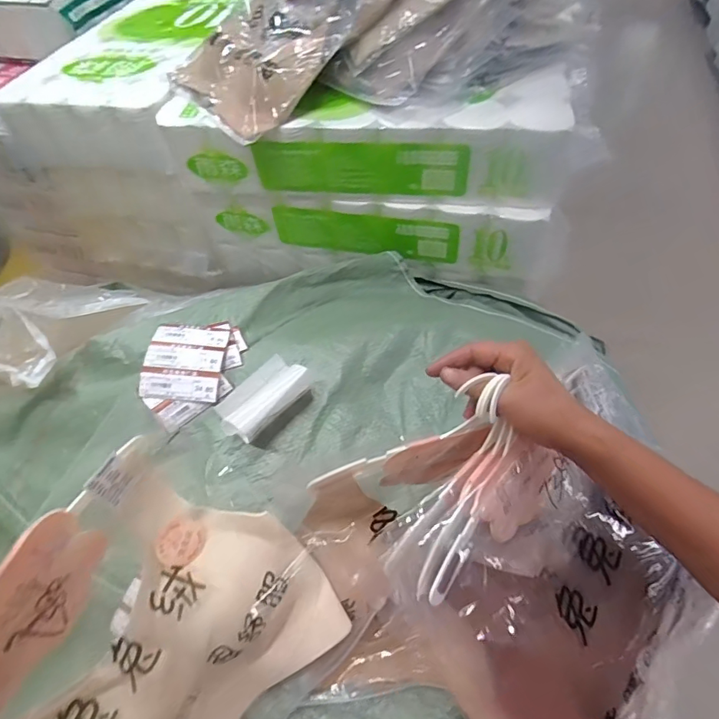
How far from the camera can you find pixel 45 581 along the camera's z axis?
32.4cm

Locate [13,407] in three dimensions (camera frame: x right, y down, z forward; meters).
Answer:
(-0.472, 0.066, 0.641)

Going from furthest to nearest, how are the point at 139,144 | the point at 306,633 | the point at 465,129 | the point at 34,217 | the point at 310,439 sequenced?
the point at 34,217
the point at 139,144
the point at 465,129
the point at 310,439
the point at 306,633

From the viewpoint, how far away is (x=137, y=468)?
381 mm

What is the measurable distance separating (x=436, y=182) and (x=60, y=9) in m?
1.029

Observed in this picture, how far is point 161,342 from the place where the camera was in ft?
1.990

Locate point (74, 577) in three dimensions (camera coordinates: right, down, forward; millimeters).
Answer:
(-213, 163, 351)

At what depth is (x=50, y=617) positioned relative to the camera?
330mm

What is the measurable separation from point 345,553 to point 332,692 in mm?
154

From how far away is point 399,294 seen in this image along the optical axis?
0.828 meters

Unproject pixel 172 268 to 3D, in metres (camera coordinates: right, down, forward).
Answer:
(-0.452, -0.220, 1.134)

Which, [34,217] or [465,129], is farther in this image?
[34,217]

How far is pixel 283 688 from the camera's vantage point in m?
0.493

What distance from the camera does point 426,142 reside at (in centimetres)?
71.4

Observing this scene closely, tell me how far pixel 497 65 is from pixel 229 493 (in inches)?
29.08

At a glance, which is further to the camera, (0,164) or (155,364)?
(0,164)

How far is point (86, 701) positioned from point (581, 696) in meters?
0.407

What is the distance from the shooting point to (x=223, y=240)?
3.126 feet

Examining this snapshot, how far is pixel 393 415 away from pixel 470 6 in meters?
0.609

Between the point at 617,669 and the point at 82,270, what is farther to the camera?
the point at 82,270

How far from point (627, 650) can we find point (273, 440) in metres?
0.412

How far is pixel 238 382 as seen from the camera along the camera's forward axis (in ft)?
1.986

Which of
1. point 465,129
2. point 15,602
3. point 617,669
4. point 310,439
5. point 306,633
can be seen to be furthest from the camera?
point 465,129
